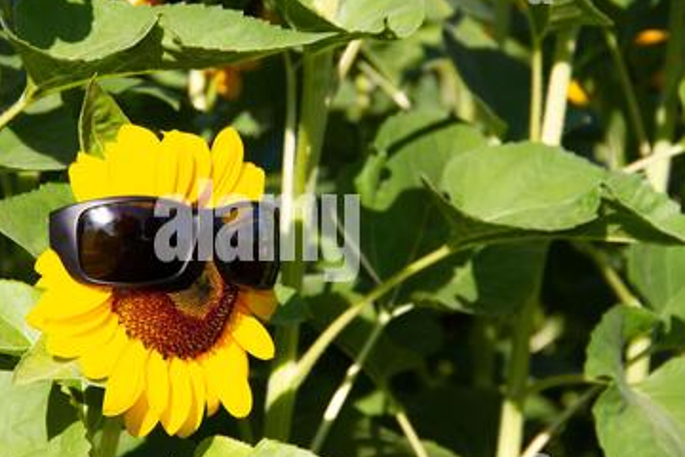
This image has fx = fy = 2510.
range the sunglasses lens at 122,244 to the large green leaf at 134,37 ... 0.17 m
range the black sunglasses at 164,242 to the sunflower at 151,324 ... 0.06 m
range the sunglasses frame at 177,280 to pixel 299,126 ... 0.35 m
